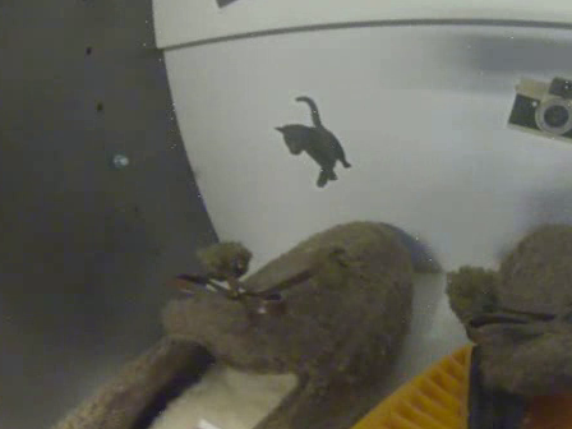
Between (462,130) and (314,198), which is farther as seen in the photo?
(314,198)

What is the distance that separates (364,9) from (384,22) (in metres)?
0.012

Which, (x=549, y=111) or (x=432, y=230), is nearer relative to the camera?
(x=549, y=111)

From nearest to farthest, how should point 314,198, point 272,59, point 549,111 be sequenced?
point 549,111
point 272,59
point 314,198

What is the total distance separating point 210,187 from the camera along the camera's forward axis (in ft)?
0.904

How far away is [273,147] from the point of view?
23.8cm

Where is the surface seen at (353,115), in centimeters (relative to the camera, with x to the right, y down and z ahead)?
(3.2, -5.7, 20.6)

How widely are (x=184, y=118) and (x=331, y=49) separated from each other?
0.349 ft

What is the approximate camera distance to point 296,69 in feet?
0.668

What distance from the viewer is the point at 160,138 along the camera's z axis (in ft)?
0.797

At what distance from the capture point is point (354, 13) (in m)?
0.174

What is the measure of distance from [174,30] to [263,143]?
0.095 metres

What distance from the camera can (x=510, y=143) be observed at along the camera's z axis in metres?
0.180

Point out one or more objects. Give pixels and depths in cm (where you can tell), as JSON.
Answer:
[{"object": "back panel", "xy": [485, 17], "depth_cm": 14.9}, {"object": "shoe cabinet", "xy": [37, 144]}]

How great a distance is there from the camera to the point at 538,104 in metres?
0.162

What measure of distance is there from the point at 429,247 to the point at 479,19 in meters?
0.150

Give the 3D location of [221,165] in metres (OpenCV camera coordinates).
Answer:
(-0.042, -0.033, 0.261)

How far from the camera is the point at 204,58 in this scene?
22.1cm
